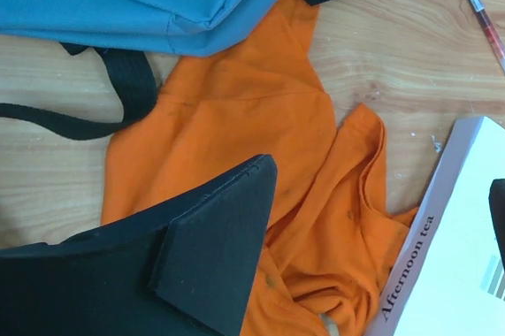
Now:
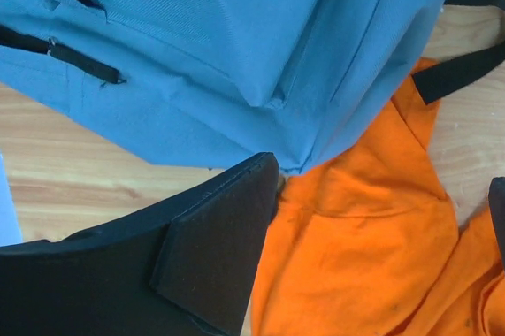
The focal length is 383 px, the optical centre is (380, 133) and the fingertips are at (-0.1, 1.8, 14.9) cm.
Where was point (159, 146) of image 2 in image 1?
[11, 3]
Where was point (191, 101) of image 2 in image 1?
out of view
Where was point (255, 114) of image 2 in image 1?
out of view
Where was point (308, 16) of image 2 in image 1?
out of view
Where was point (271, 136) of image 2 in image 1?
out of view
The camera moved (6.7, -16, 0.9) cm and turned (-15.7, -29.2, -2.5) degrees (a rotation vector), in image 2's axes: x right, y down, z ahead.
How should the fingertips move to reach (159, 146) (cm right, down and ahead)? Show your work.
Same point in image 1: (11, 3)
Lens distortion: small
Corrected for the turn = (11, 3) rotated by (15.7, 29.2, 2.5) degrees = (265, -83)
Parallax in y = -83 - 146 = -229 px
Pixels from centre = -83 - 133 = -216 px
Depth = (focal length * move down - pixels from centre * move ahead) / parallax = (383 * (-16) - (-216) * 0.9) / (-229) = (-6128 - (-194.4)) / (-229) = -5933.6 / (-229) = 25.9 cm
Right of the camera ≈ -15.1 cm
Down from the camera ≈ 0.9 cm
Offset = (right, down, depth) - fingertips = (-15.1, 0.9, 25.9) - (-0.1, 1.8, 14.9) = (-15.0, -0.9, 11.0) cm
Between the fingers? no
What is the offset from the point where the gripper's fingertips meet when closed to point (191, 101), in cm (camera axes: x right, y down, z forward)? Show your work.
Same point in image 1: out of view, so can't triangulate
Depth by eye ≈ 23.2 cm
Right of the camera = (x - centre x) * depth / focal length = (191 - 380) * 23.2 / 383 = -11.4 cm
Down from the camera = (y - centre y) * depth / focal length = (101 - 133) * 23.2 / 383 = -1.9 cm
Offset = (right, down, depth) - fingertips = (-11.4, -1.9, 23.2) - (-0.1, 1.8, 14.9) = (-11.3, -3.7, 8.3) cm
Between the fingers? no
